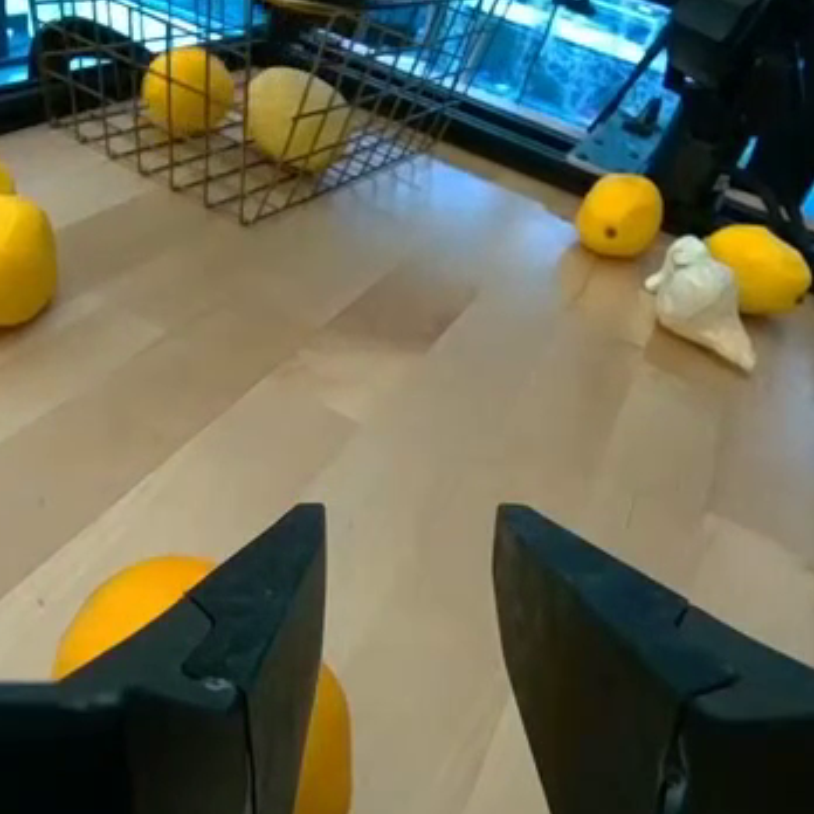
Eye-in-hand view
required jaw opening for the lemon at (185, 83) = 2.1 inches
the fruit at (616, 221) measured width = 2.0 inches
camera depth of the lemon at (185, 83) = 18.5 inches
